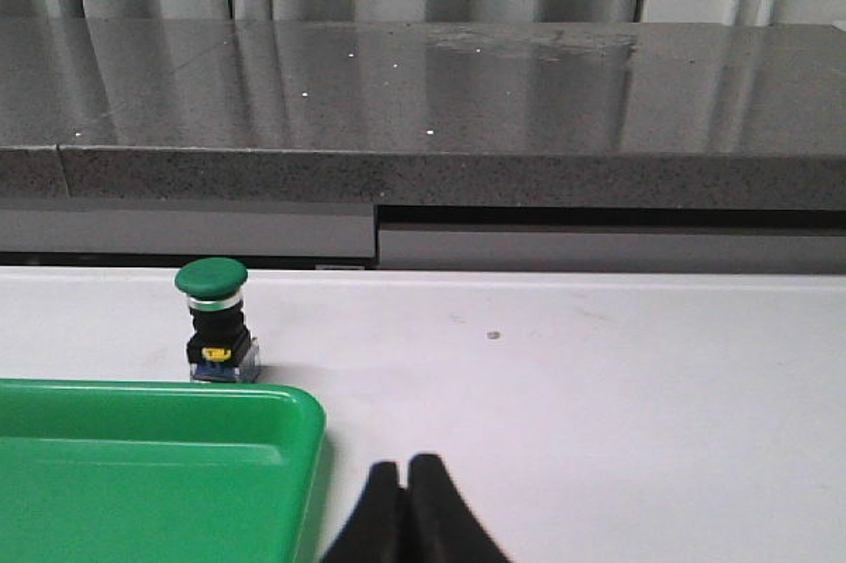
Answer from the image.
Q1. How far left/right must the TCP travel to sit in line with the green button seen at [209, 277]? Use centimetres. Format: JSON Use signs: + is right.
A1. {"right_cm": -10.7}

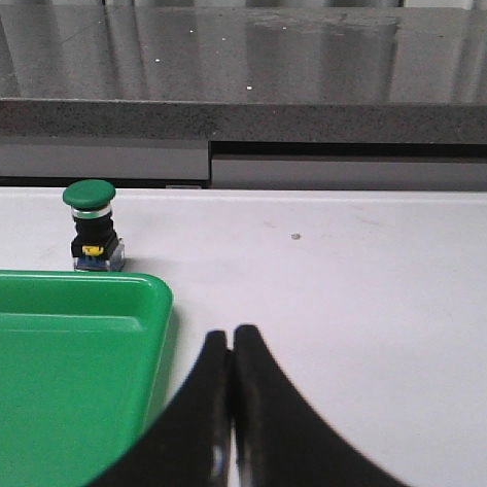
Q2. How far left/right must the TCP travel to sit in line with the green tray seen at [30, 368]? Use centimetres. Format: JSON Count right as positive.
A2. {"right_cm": -13.1}

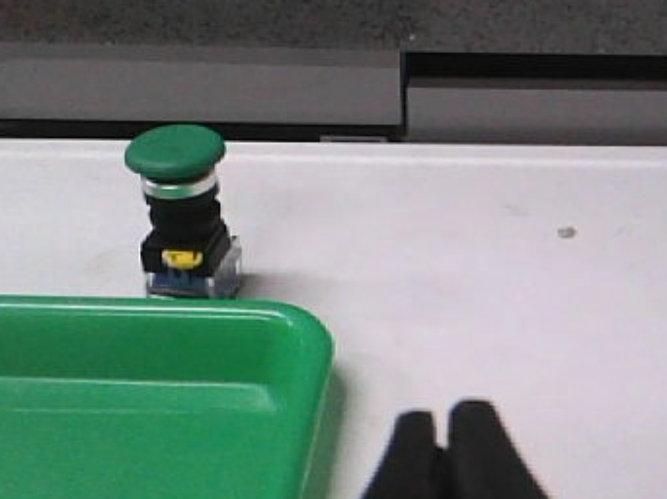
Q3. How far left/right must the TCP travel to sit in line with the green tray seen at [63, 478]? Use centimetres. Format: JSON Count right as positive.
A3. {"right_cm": -13.2}

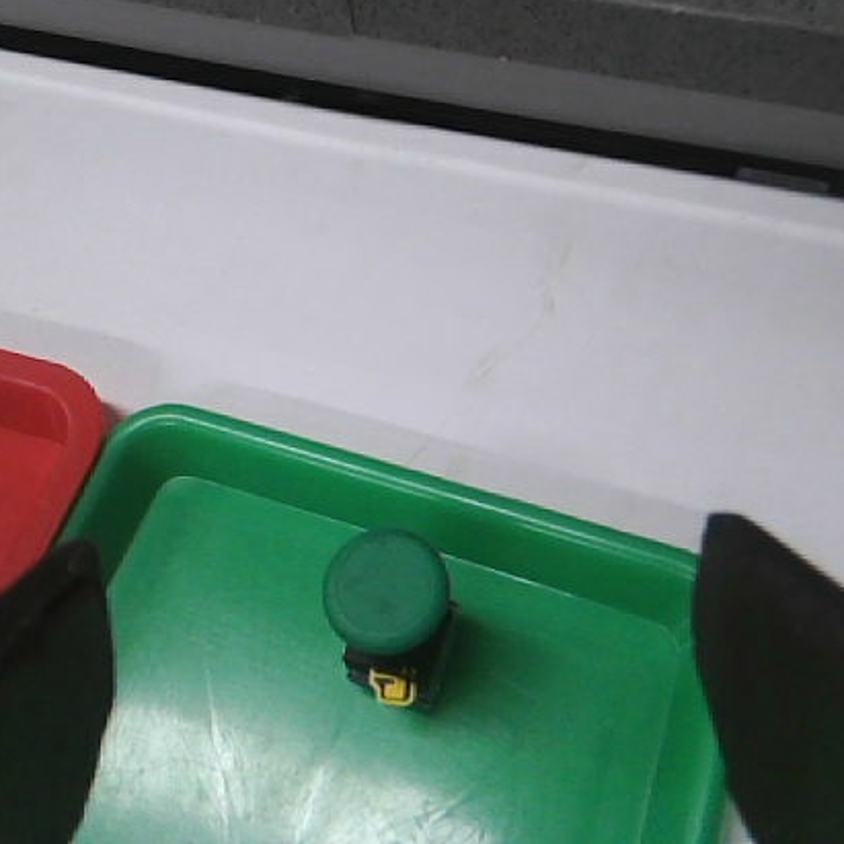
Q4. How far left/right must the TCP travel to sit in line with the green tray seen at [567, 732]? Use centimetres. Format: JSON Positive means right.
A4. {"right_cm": 5.6}

